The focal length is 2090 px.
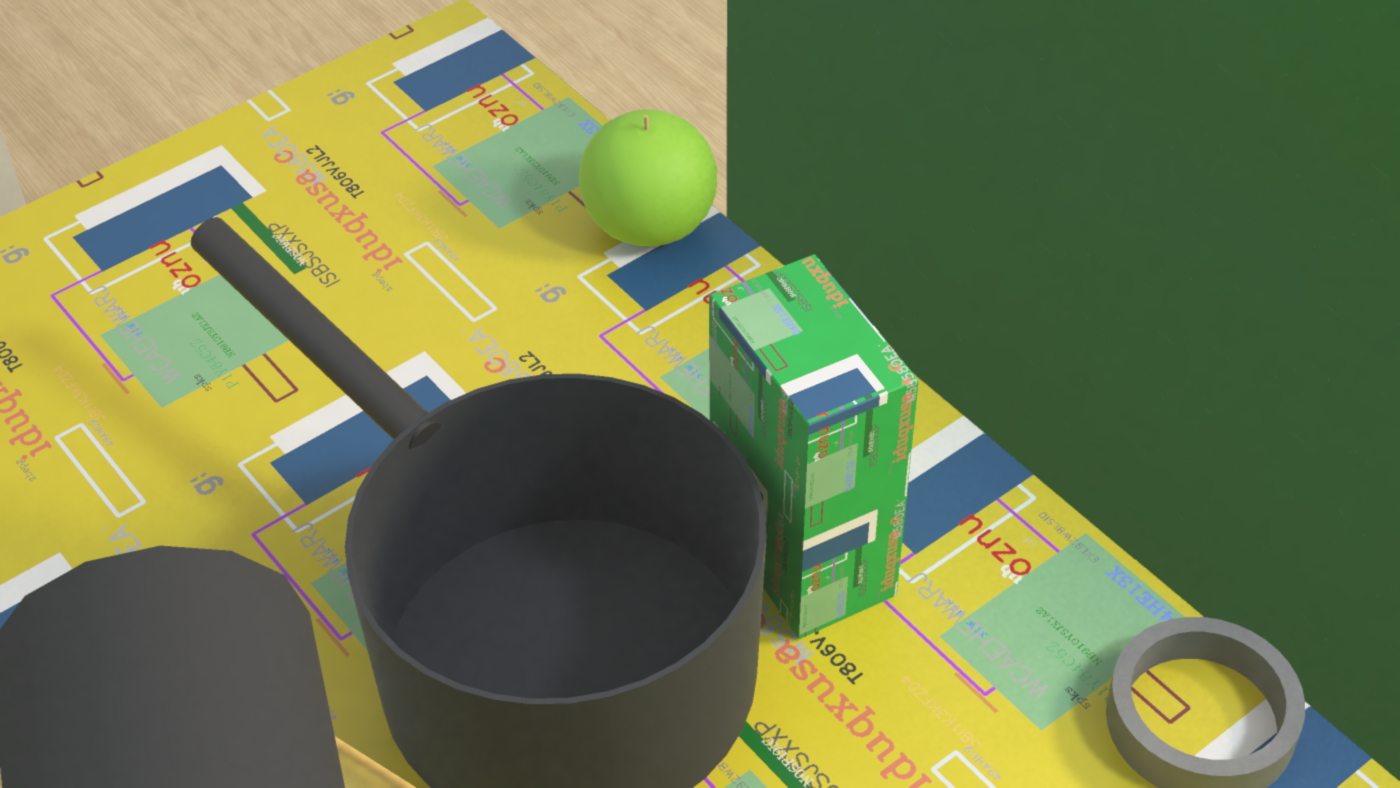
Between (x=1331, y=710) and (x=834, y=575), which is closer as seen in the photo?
(x=834, y=575)

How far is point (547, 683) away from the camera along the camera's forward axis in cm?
106.9

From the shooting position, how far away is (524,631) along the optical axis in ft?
3.580

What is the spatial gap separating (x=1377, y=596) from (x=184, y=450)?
76.5 cm

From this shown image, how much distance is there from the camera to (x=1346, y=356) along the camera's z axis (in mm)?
1284

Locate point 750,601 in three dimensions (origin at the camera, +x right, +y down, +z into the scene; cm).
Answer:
(2.3, 9.6, 97.4)

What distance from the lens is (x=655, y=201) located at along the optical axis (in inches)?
48.69

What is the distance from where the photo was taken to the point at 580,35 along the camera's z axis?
291.4 cm

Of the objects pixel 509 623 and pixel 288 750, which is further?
pixel 509 623

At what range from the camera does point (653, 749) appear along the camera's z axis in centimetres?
98.0

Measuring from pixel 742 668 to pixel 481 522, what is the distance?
0.621ft

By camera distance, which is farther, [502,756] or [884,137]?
[884,137]

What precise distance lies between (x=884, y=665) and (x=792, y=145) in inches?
27.46

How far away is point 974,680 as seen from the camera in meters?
1.073

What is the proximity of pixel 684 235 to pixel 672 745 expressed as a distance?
1.266 ft

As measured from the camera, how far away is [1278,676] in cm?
104.4

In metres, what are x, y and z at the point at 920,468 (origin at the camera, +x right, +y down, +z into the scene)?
(0.123, 0.042, 1.169)

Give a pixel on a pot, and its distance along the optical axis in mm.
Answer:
(541,567), 1119 mm
